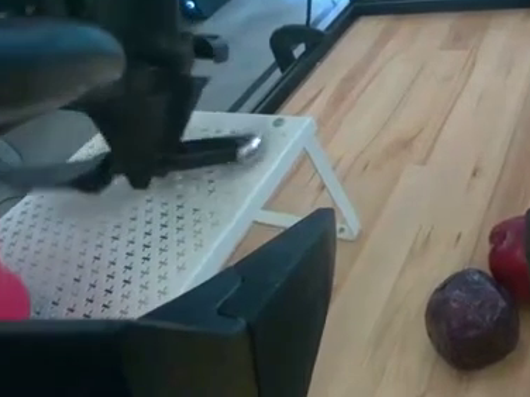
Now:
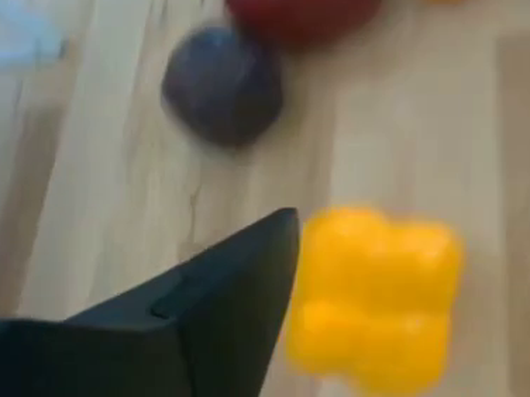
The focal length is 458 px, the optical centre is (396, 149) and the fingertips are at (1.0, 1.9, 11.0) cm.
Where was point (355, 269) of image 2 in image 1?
out of view
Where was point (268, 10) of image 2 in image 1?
[521, 275]
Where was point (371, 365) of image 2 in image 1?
out of view
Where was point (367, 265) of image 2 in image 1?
out of view
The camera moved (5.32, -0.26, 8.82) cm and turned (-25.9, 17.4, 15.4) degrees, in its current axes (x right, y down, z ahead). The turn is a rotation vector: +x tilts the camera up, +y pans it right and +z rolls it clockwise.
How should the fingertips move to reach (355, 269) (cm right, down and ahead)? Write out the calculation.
In image 1: out of view, so can't triangulate
Depth by eye ≈ 16.3 cm
Right of the camera = (x - centre x) · depth / focal length = (355 - 396) · 16.3 / 458 = -1.5 cm
Down from the camera = (y - centre y) · depth / focal length = (269 - 149) · 16.3 / 458 = 4.3 cm
Offset = (right, down, depth) - fingertips = (-1.5, 4.3, 16.3) - (1.0, 1.9, 11.0) = (-2.5, 2.4, 5.3) cm
Between the fingers? no
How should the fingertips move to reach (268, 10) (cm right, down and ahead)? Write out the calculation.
In image 1: (521, 275)
Lens distortion: small
Corrected for the turn = (521, 275) rotated by (25.9, -17.4, -15.4) degrees = (378, 46)
Shift in x = 378 - 268 = 110 px
Pixels from centre = 378 - 396 = -18 px
Depth = (focal length · move right - pixels from centre · move ahead) / shift = (458 · 5.32 - (-18) · 8.82) / 110 = (2436.56 - (-158.76)) / 110 = 2595.32 / 110 = 23.6 cm
Right of the camera = (x - centre x) · depth / focal length = (268 - 396) · 23.6 / 458 = -6.6 cm
Down from the camera = (y - centre y) · depth / focal length = (10 - 149) · 23.6 / 458 = -7.2 cm
Offset = (right, down, depth) - fingertips = (-6.6, -7.2, 23.6) - (1.0, 1.9, 11.0) = (-7.6, -9.1, 12.6) cm
Between the fingers? no
